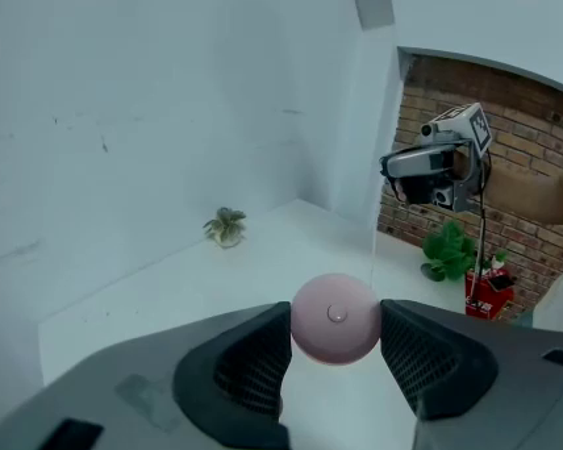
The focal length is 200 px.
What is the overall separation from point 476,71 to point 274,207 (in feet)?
3.354

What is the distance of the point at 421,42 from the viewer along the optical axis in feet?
1.483

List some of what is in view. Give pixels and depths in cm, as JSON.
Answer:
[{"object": "green plant", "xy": [449, 250], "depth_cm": 34.9}]

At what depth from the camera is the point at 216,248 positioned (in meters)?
0.486

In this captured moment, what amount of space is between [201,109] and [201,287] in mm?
351

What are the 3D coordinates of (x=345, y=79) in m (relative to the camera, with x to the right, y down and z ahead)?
(0.227, -0.577, 0.636)

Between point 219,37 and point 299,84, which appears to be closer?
point 219,37

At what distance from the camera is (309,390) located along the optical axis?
0.233 meters

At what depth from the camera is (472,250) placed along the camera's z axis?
30.6cm

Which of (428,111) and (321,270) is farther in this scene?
(428,111)

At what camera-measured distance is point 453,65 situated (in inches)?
19.04

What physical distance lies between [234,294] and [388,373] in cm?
29.3

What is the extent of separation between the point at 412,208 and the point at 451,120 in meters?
0.833

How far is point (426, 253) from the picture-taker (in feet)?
1.362

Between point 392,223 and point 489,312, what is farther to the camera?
point 392,223

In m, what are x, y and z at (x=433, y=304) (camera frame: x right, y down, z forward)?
(0.300, 0.174, 0.320)

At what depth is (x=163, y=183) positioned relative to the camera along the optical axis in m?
0.384

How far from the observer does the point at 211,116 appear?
1.280 feet
